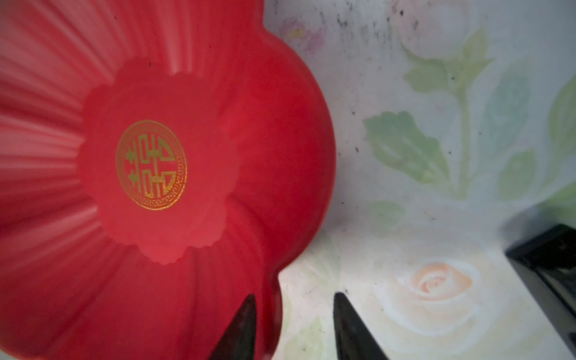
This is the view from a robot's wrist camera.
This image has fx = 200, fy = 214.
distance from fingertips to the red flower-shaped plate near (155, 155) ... 120 mm
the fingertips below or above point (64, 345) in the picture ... above
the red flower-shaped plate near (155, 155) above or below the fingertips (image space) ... above
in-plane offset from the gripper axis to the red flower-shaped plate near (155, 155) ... left 90 mm; up 44 mm
